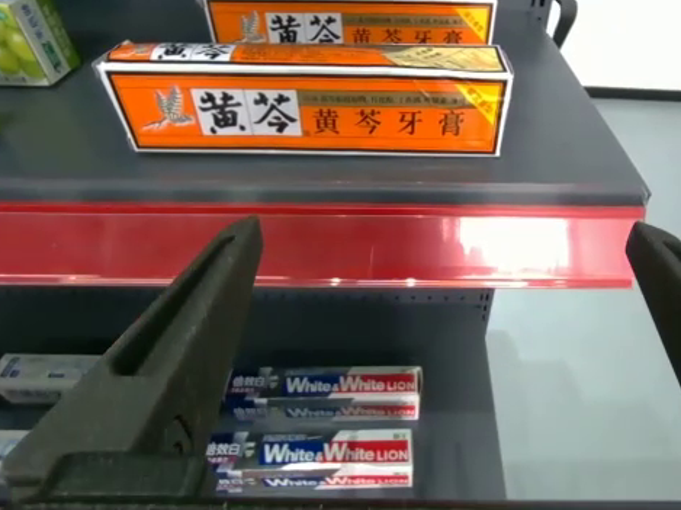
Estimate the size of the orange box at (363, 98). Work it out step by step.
True span ≈ 19.4 cm
Edges: (110, 97), (508, 100)
Span in pixels = sqrt((508 - 110)^2 + (100 - 97)^2) = 398 px
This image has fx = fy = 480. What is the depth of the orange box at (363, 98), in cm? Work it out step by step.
Distance from the camera = focal length * true span / span in pixels = 480 * 19.4 / 398 = 23.4 cm
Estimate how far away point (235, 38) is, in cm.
32.1
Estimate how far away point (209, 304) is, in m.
0.091
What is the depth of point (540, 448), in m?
1.138
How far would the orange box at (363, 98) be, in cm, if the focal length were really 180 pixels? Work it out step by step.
Distance from the camera = focal length * true span / span in pixels = 180 * 19.4 / 398 = 8.8 cm
